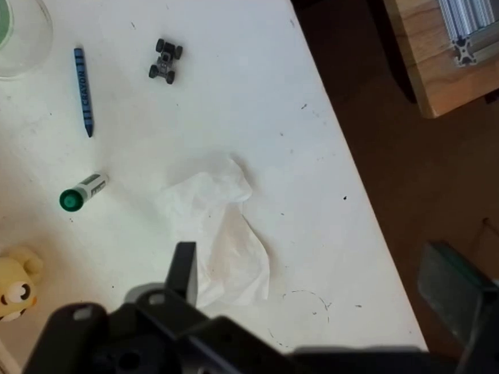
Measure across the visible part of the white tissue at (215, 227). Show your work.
True size ≈ 15.2 cm
Endpoints: (195, 174), (246, 304)
Apparent size = √((246 − 195)² + (304 − 174)²) = 140 px
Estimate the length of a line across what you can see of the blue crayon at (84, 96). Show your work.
True size ≈ 8.5 cm
Endpoints: (78, 48), (90, 137)
Apparent size = √((90 − 78)² + (137 − 48)²) = 90 px
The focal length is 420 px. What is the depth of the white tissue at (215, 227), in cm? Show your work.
Depth = focal length × true size ÷ apparent size = 420 × 15.2 ÷ 140 = 45.6 cm
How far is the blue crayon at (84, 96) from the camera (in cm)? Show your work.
Depth = focal length × true size ÷ apparent size = 420 × 8.5 ÷ 90 = 39.7 cm
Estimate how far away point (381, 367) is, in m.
0.091
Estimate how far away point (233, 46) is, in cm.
42.5
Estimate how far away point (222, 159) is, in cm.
44.5
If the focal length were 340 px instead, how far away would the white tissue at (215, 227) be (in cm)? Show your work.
Depth = focal length × true size ÷ apparent size = 340 × 15.2 ÷ 140 = 36.9 cm
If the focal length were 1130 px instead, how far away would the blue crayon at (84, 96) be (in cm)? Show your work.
Depth = focal length × true size ÷ apparent size = 1130 × 8.5 ÷ 90 = 106.7 cm
